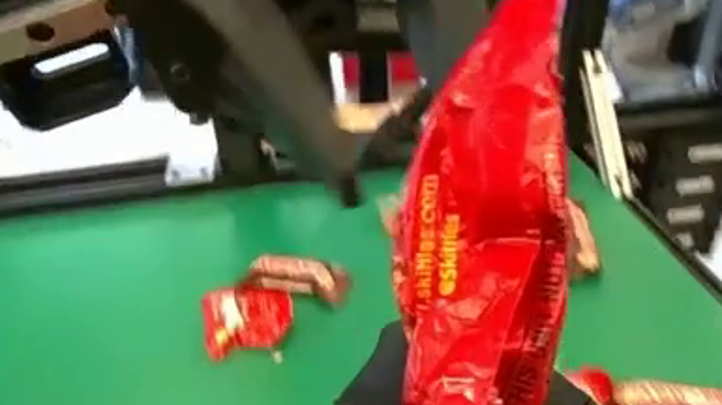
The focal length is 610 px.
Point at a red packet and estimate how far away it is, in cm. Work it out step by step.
Location: (477, 265)
Edge pixels: (396, 239), (567, 249)
Size in pixels = √((567 − 396)² + (249 − 239)²) = 171 px
Actual size ≈ 2.1 cm
Distance from the camera = focal length × actual size / size in pixels = 610 × 2.1 / 171 = 7.5 cm
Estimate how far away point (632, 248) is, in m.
0.531
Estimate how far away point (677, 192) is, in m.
0.727
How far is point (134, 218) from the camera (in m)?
0.606
